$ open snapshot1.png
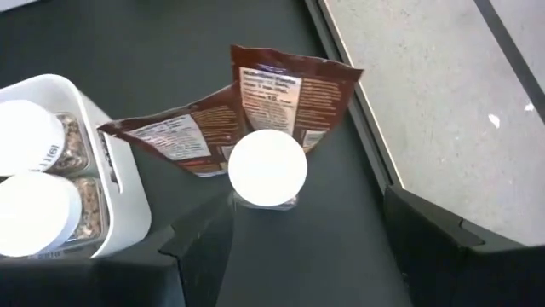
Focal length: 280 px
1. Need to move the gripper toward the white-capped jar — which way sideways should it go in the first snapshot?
Left.
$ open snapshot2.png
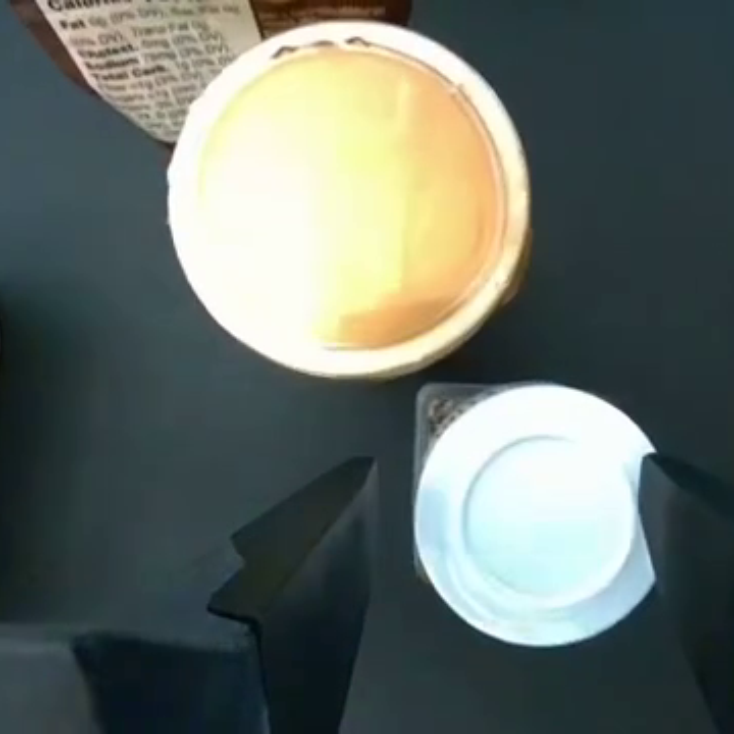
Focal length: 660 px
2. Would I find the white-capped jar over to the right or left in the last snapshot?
Right.
